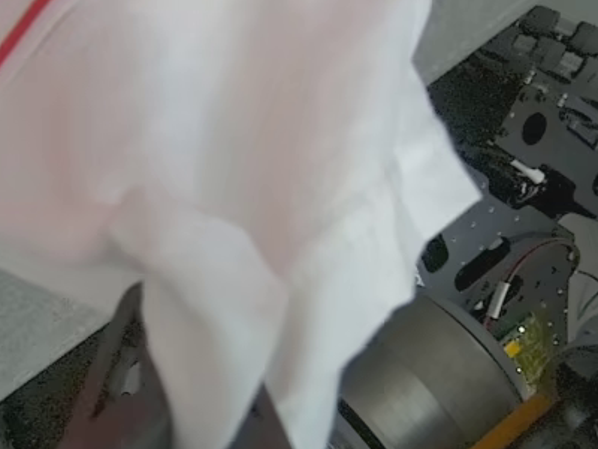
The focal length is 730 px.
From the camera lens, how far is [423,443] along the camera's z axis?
42.9 centimetres

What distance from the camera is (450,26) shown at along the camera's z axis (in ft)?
0.870

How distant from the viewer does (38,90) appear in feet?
0.480

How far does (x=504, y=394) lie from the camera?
0.437 metres

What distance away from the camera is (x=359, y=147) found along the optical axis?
137 millimetres

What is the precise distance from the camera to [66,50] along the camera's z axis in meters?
0.147

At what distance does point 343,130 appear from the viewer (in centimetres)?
13.7

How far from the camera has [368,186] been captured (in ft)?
0.444
